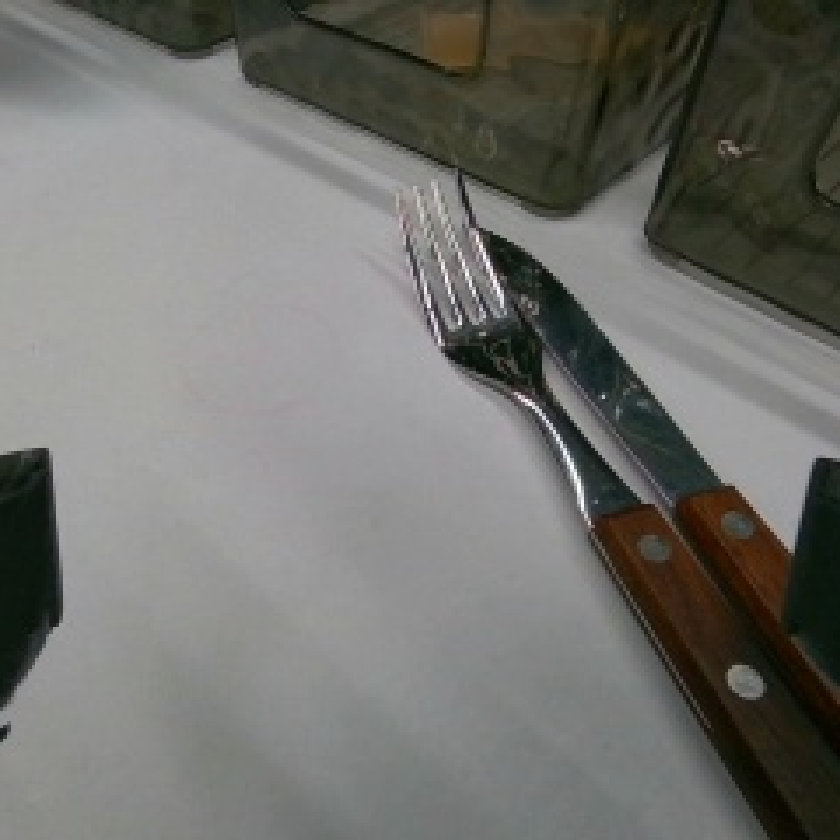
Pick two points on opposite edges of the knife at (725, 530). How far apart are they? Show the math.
Real size ≈ 1.3 cm
Endpoints: (697, 551), (751, 512)
Size in pixels = √((751 - 697)² + (551 - 512)²) = 67 px
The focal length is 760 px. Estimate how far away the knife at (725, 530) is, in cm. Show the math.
Distance from the camera = focal length × real size / size in pixels = 760 × 1.3 / 67 = 14.7 cm
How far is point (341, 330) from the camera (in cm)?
19.5
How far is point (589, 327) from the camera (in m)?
0.187
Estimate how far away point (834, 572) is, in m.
0.079
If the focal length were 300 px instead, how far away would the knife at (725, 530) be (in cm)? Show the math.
Distance from the camera = focal length × real size / size in pixels = 300 × 1.3 / 67 = 5.8 cm
